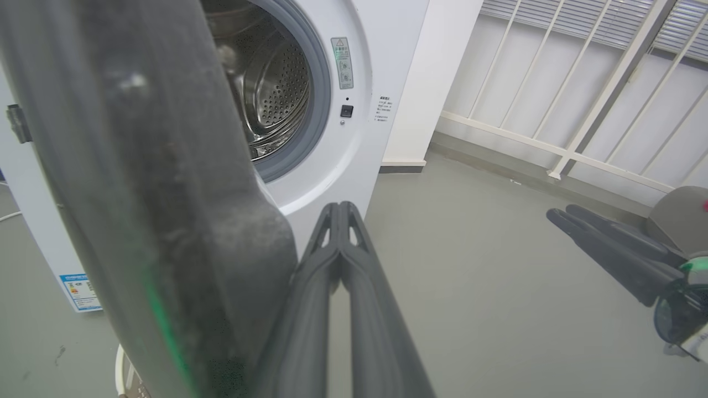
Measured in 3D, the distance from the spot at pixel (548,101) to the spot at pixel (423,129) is 0.9m.
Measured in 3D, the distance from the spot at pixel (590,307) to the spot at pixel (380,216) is 0.8m.
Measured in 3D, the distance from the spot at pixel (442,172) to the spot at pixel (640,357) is 1.0m.
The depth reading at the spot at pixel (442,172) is 1.5m.
